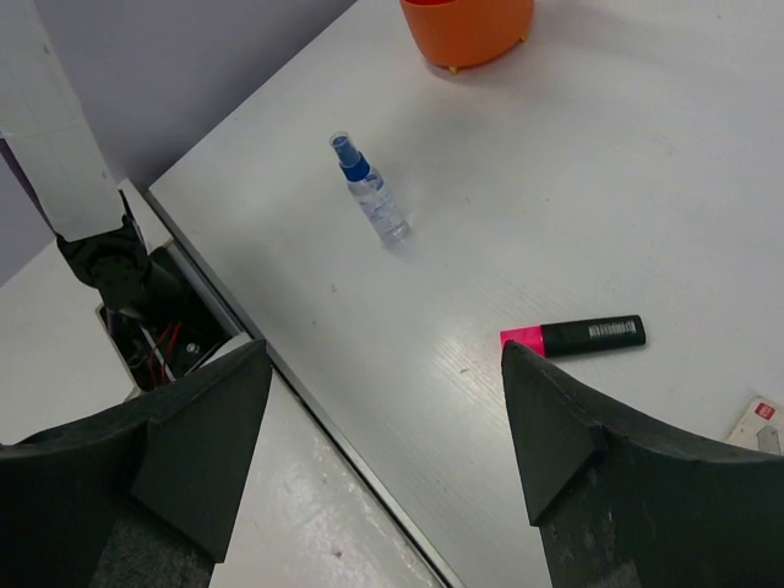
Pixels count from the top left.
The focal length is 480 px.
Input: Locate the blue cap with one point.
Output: (354,165)
